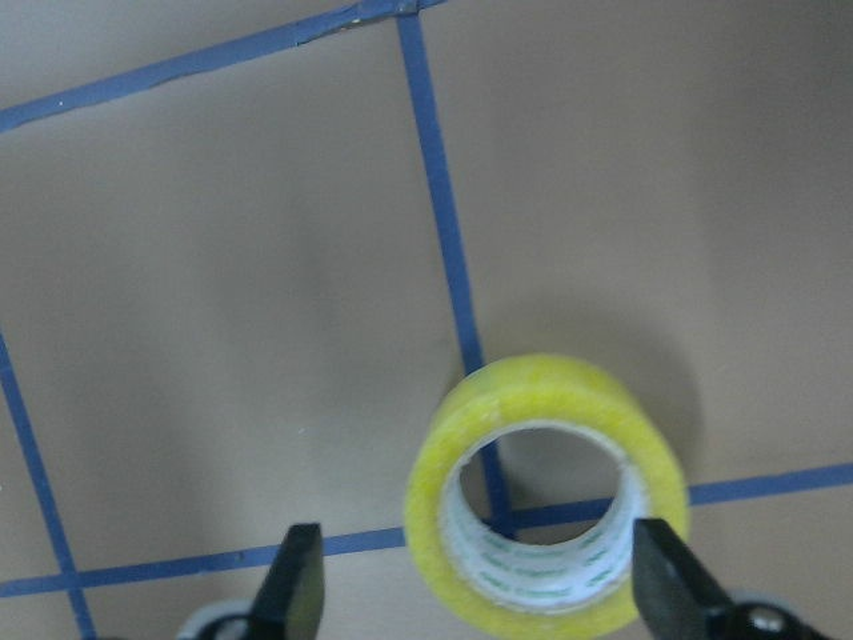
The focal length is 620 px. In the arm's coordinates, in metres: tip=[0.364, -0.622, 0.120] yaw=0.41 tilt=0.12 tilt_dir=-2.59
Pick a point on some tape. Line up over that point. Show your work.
Tape: at (513, 590)
Spot straight below the gripper: (487, 447)
Offset right in the picture: about 0.010 m
Offset up in the picture: about -0.068 m
Picture right, in the arm's axes = (cos(yaw), sin(yaw)) = (cos(0.41), sin(0.41)) = (0.917, 0.399)
Picture up, in the arm's axes = (-sin(yaw), cos(yaw)) = (-0.399, 0.917)
Move = offset right * picture right + offset up * picture up = 0.010 * (0.917, 0.399) + (-0.068) * (-0.399, 0.917) = (0.036, -0.058) m
Goal = tip + move = (0.364, -0.622) + (0.036, -0.058) = (0.400, -0.680) m
Distance to move = sqrt(0.036^2 + (-0.058)^2) = 0.068 m
Lined up before moving (within 0.02 m)? 0.068 >= 0.02, so no
